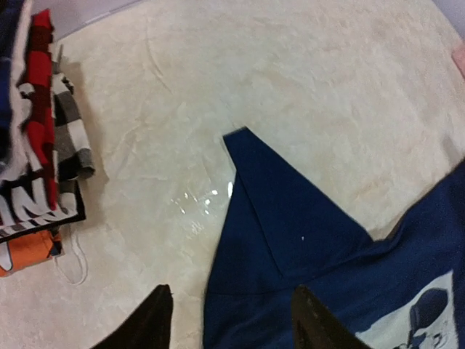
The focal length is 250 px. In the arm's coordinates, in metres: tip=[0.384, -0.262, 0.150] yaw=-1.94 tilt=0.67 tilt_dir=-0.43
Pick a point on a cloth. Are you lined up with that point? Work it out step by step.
Cloth: pixel (394, 290)
Where the gripper would land if it went straight down: (223, 258)
Gap right in the image ≈ 0.205 m
Gap up in the image ≈ -0.057 m
Image right, in the arm's axes = (cos(yaw), sin(yaw)) = (cos(-1.94), sin(-1.94)) = (-0.361, -0.933)
Image up, in the arm's axes = (-sin(yaw), cos(yaw)) = (0.933, -0.361)
Move = gap right * image right + gap up * image up = 0.205 * (-0.361, -0.933) + (-0.057) * (0.933, -0.361) = (-0.127, -0.171) m
New position = tip + move = (0.384, -0.262) + (-0.127, -0.171) = (0.257, -0.433) m
Length of the move = sqrt((-0.127)^2 + (-0.171)^2) = 0.213 m
Lined up (within 0.02 m)? 0.213 >= 0.02, so no
